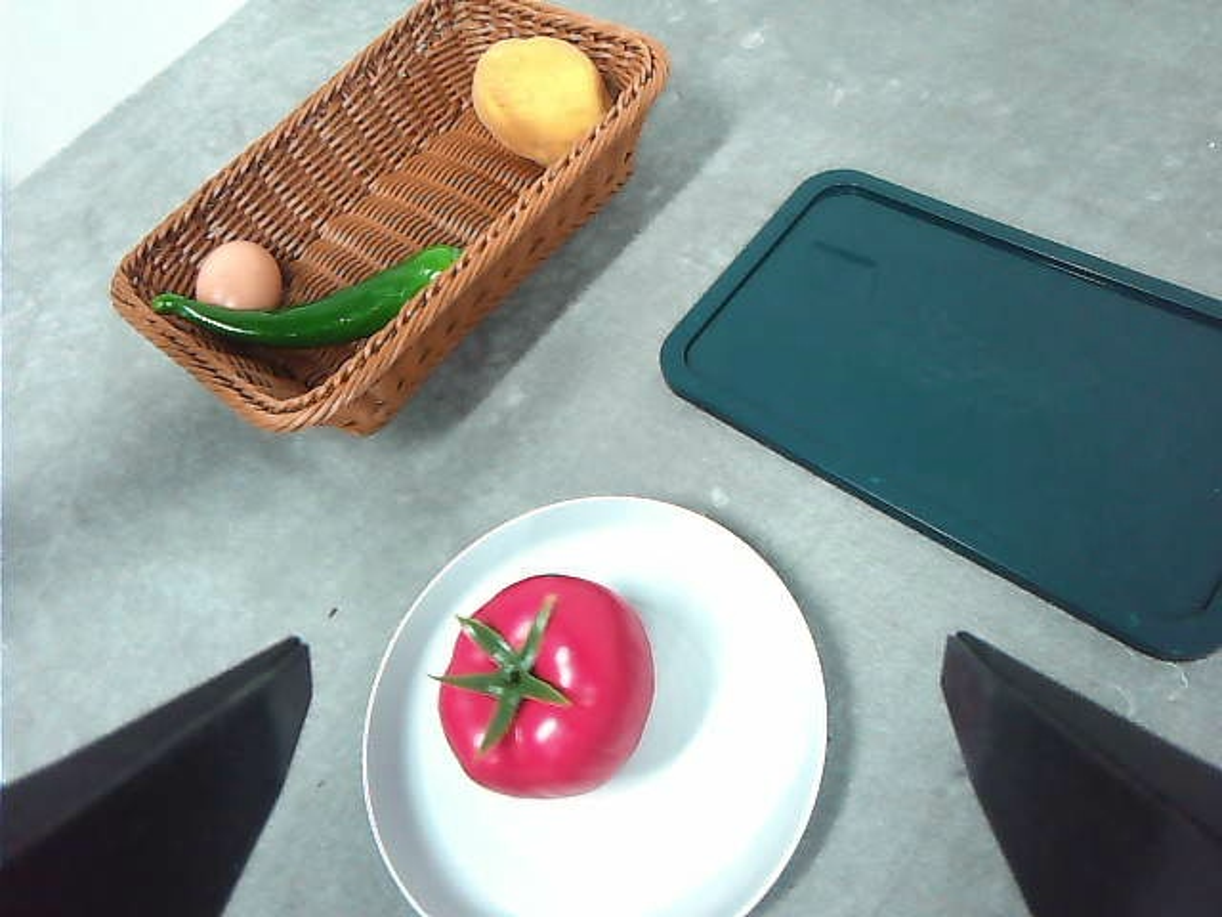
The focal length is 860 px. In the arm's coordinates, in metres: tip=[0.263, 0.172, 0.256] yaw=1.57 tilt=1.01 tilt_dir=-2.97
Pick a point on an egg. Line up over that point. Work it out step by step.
Egg: pixel (237, 274)
Where the gripper would land: (789, 907)
Offset right in the image ≈ -0.259 m
Offset up in the image ≈ 0.306 m
Image right, in the arm's axes = (cos(yaw), sin(yaw)) = (cos(1.57), sin(1.57)) = (0.001, 1.000)
Image up, in the arm's axes = (-sin(yaw), cos(yaw)) = (-1.000, 0.001)
Move = offset right * image right + offset up * image up = -0.259 * (0.001, 1.000) + 0.306 * (-1.000, 0.001) = (-0.306, -0.259) m
New position = tip + move = (0.263, 0.172) + (-0.306, -0.259) = (-0.043, -0.087) m
Distance to move = sqrt((-0.306)^2 + (-0.259)^2) = 0.401 m
Lined up before the move (within 0.02 m)? 0.401 >= 0.02, so no
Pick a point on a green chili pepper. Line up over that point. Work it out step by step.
Green chili pepper: pixel (314, 314)
Where the gripper would land: (789, 907)
Offset right in the image ≈ -0.214 m
Offset up in the image ≈ 0.278 m
Image right, in the arm's axes = (cos(yaw), sin(yaw)) = (cos(1.57), sin(1.57)) = (0.001, 1.000)
Image up, in the arm's axes = (-sin(yaw), cos(yaw)) = (-1.000, 0.001)
Move = offset right * image right + offset up * image up = -0.214 * (0.001, 1.000) + 0.278 * (-1.000, 0.001) = (-0.278, -0.214) m
New position = tip + move = (0.263, 0.172) + (-0.278, -0.214) = (-0.015, -0.042) m
Distance to move = sqrt((-0.278)^2 + (-0.214)^2) = 0.351 m
Lined up before the move (within 0.02 m)? 0.351 >= 0.02, so no
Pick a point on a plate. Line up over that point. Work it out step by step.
Plate: pixel (736, 746)
Where the gripper would land: (789, 907)
Offset right in the image ≈ -0.013 m
Offset up in the image ≈ 0.054 m
Image right, in the arm's axes = (cos(yaw), sin(yaw)) = (cos(1.57), sin(1.57)) = (0.001, 1.000)
Image up, in the arm's axes = (-sin(yaw), cos(yaw)) = (-1.000, 0.001)
Move = offset right * image right + offset up * image up = -0.013 * (0.001, 1.000) + 0.054 * (-1.000, 0.001) = (-0.054, -0.013) m
New position = tip + move = (0.263, 0.172) + (-0.054, -0.013) = (0.209, 0.159) m
Distance to move = sqrt((-0.054)^2 + (-0.013)^2) = 0.056 m
Lined up before the move (within 0.02 m)? 0.056 >= 0.02, so no
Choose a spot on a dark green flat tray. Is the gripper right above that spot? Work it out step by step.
Dark green flat tray: pixel (995, 402)
Where the gripper would land: (789, 907)
Offset right in the image ≈ 0.112 m
Offset up in the image ≈ 0.195 m
Image right, in the arm's axes = (cos(yaw), sin(yaw)) = (cos(1.57), sin(1.57)) = (0.001, 1.000)
Image up, in the arm's axes = (-sin(yaw), cos(yaw)) = (-1.000, 0.001)
Move = offset right * image right + offset up * image up = 0.112 * (0.001, 1.000) + 0.195 * (-1.000, 0.001) = (-0.195, 0.112) m
New position = tip + move = (0.263, 0.172) + (-0.195, 0.112) = (0.068, 0.284) m
Distance to move = sqrt((-0.195)^2 + 0.112^2) = 0.225 m
Lined up (within 0.02 m)? 0.225 >= 0.02, so no
